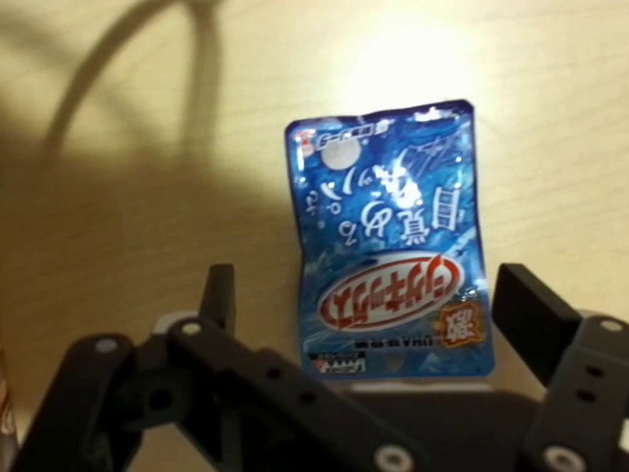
Prompt: Tell me how far into the scene the spot at [57, 408] sits, measured from the camera. Answer in a sentence.
Response: The estimated depth of the spot at [57, 408] from the camera is 0.085 m.

Prompt: Find the real distance, not the image one, between the spot at [164, 151] and the spot at [222, 424]. Answer in a sentence.
Response: The Euclidean distance from the spot at [164, 151] to the spot at [222, 424] measures 0.163 m.

Prompt: Estimate the camera's range to the spot at [164, 151]. Answer in a sentence.
Response: The spot at [164, 151] appears at a camera distance of 0.228 m.

Prompt: please estimate depth for the spot at [253, 346]
Answer in a sentence.
Response: The image puts the spot at [253, 346] at a depth of 0.233 m.

Prompt: For the spot at [189, 347] and the spot at [26, 297], which is farther from the camera? Answer in a sentence.
Response: In this photo, of the spot at [189, 347] and the spot at [26, 297], the more distant one is the spot at [26, 297].

Prompt: Could you check which is nearer to the camera, the spot at [314, 432] or the spot at [222, 424]? Answer in a sentence.
Response: Between the spot at [314, 432] and the spot at [222, 424], the one more in the foreground is the spot at [314, 432].

Prompt: need distance the spot at [314, 432] to the spot at [253, 346]
Answer in a sentence.
Response: In the real scene, the spot at [314, 432] and the spot at [253, 346] are separated by 0.162 m, point to point.

